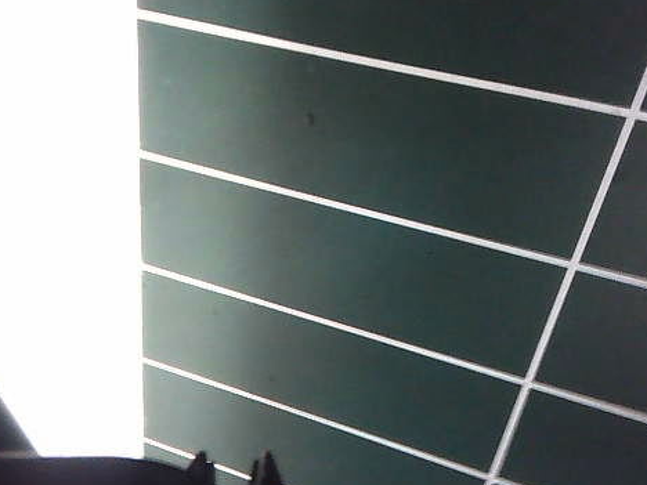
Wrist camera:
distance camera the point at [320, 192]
13.0 inches

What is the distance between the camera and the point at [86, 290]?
15.6 inches

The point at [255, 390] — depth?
16.0 inches

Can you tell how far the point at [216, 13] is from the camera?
11.9 inches

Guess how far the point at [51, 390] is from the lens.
17.0 inches

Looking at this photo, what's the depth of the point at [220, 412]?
16.8 inches

